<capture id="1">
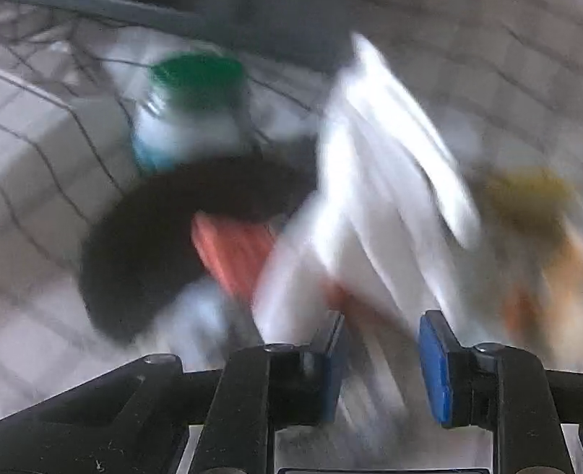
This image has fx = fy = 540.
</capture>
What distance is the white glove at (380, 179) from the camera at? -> 24.0 centimetres
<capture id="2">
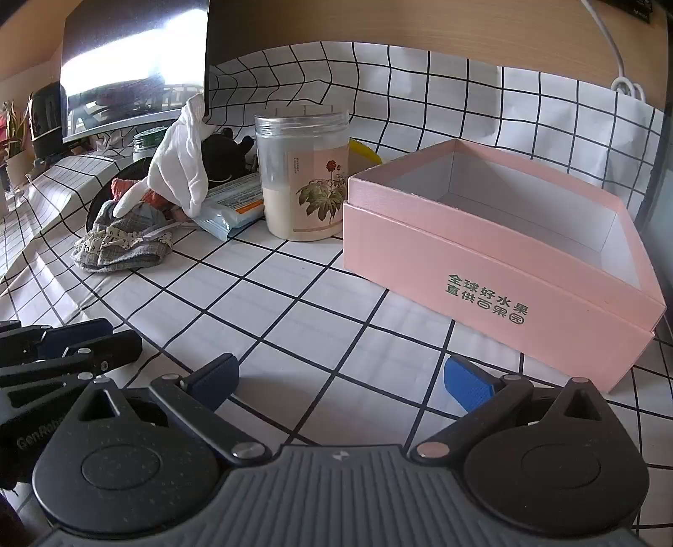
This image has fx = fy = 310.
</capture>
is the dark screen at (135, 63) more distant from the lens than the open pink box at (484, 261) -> yes
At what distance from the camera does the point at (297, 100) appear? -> 37.3 centimetres
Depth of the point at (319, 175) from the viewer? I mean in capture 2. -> 21.7 centimetres
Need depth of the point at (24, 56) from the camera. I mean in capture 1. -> 44.0 centimetres
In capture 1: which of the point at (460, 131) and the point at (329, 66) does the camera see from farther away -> the point at (460, 131)
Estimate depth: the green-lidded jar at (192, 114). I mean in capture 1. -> 30.9 centimetres
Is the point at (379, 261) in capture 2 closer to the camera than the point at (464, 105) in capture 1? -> yes
